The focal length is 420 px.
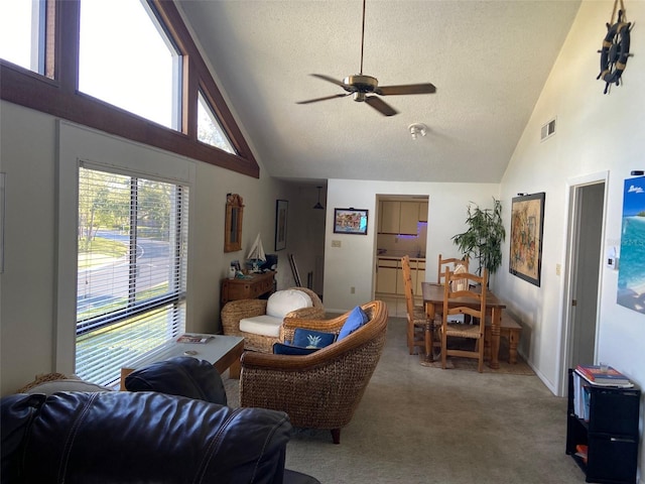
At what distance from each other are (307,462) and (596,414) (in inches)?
71.2

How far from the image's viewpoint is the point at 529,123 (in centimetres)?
509

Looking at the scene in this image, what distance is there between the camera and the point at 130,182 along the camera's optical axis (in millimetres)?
3391

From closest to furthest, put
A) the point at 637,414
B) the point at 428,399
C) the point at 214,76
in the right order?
the point at 637,414 < the point at 428,399 < the point at 214,76

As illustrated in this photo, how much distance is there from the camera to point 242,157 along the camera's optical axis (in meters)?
5.86

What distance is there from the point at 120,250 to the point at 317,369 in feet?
5.98

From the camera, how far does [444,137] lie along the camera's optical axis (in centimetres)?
560

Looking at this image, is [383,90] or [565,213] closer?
[383,90]

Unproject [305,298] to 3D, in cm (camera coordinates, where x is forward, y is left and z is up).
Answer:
(487, 19, -66)

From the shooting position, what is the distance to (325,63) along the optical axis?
4523 mm

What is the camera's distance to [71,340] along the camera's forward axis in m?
2.74

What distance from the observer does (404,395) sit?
380 cm

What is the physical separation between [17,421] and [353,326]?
215 centimetres

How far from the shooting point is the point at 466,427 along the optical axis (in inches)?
128

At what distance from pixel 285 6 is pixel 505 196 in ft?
13.4

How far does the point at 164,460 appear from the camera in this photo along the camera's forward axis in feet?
3.45

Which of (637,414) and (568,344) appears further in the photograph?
(568,344)

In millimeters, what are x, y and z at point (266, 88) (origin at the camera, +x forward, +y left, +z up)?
(4988, 662, 1820)

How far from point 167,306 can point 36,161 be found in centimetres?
199

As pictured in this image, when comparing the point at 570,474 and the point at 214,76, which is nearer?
the point at 570,474

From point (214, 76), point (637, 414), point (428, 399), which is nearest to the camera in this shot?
point (637, 414)

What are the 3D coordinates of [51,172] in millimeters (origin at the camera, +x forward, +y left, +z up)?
(2547, 1636, 417)

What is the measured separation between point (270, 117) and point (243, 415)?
193 inches
